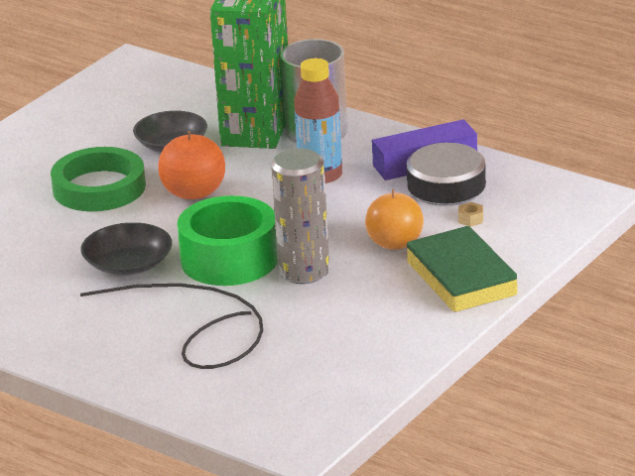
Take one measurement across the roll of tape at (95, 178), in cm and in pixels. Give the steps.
Actual span ≈ 10.0 cm
Edges: (52, 178), (144, 178)
Span in the image = 144 - 52 = 92 px
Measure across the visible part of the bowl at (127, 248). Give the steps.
Actual span ≈ 9.4 cm
Edges: (82, 255), (171, 242)
Span in the image = √((171 - 82)² + (255 - 242)²) = 90 px
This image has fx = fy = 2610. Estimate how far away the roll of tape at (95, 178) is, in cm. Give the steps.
Depth = focal length · actual span / span in the image = 2610 · 10.0 / 92 = 283.7 cm
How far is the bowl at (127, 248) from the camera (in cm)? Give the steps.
Depth = focal length · actual span / span in the image = 2610 · 9.4 / 90 = 272.6 cm
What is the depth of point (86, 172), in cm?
289.6
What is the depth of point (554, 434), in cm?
361.9
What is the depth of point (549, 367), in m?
3.763
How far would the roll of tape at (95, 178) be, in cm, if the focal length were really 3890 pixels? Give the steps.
Depth = focal length · actual span / span in the image = 3890 · 10.0 / 92 = 422.8 cm
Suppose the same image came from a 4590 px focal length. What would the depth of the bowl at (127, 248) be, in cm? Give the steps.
Depth = focal length · actual span / span in the image = 4590 · 9.4 / 90 = 479.4 cm
